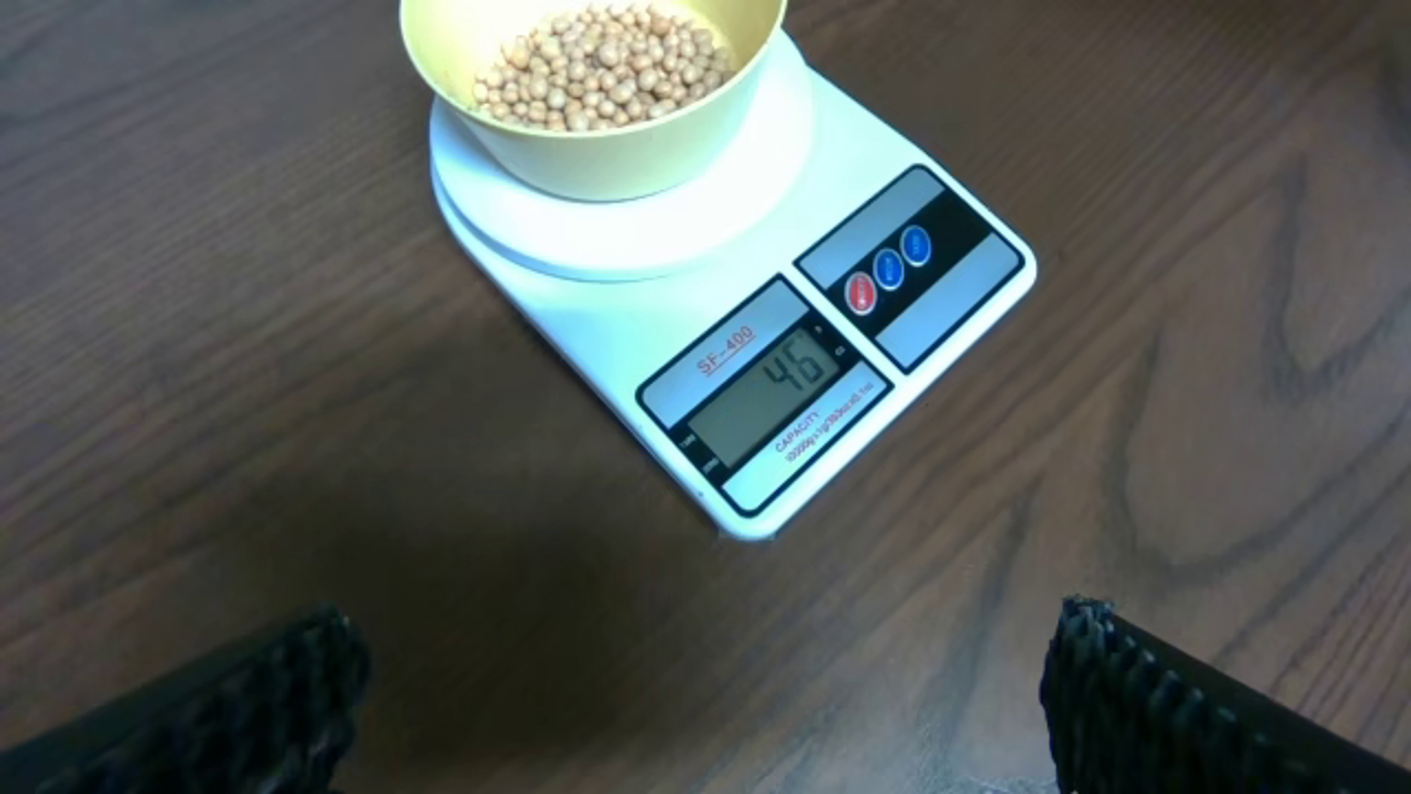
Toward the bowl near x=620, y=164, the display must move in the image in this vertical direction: up.
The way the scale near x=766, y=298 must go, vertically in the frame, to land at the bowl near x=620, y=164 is up.
